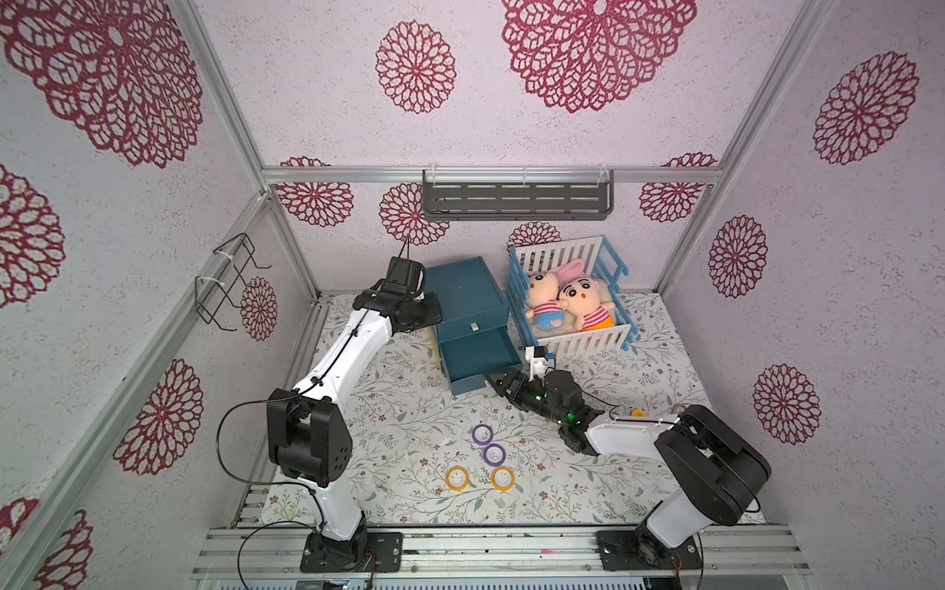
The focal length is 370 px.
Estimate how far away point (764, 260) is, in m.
0.85
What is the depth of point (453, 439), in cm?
91.5
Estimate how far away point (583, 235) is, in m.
1.13
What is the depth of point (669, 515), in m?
0.59
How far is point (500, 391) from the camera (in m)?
0.78
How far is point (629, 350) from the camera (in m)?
1.09
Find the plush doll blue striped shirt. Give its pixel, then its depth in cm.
(550, 316), 103.4 cm
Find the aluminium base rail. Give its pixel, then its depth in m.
(551, 551), 0.769 m
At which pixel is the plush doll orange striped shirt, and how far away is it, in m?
(582, 297), 1.026 m
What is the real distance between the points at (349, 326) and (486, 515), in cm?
52.3
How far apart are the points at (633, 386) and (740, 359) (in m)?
0.26
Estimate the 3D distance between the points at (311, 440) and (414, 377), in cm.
56.5
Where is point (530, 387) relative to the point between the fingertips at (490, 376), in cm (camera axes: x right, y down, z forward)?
8.0, 1.2, -8.1
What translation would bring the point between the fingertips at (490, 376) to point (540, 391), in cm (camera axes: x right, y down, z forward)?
10.0, 1.9, -9.2
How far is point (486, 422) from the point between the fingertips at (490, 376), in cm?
15.1
